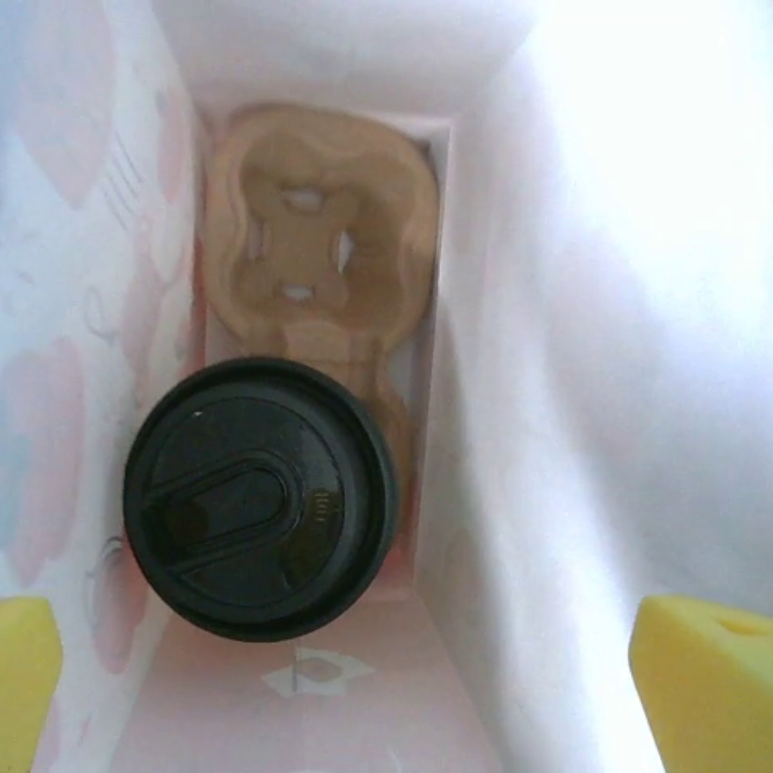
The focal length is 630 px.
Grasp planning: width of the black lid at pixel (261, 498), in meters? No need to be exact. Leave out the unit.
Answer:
0.08
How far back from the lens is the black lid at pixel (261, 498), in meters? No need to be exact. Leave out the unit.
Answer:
0.19
